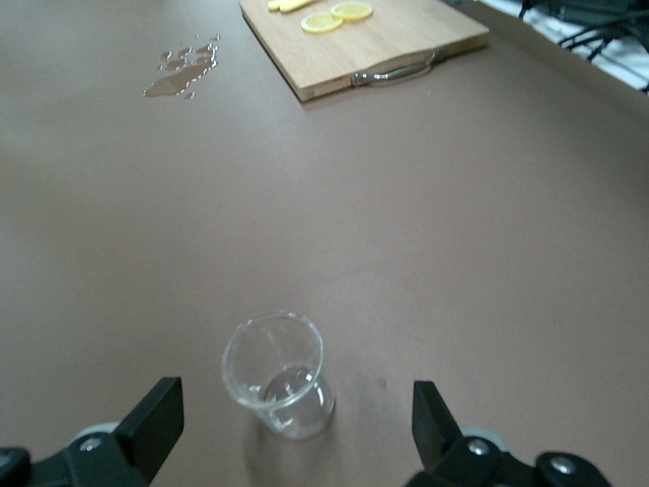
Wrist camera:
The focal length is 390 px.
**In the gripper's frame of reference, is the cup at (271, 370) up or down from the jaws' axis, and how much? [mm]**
25 down

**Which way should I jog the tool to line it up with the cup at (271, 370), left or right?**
left

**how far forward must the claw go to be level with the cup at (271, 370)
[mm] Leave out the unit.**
71

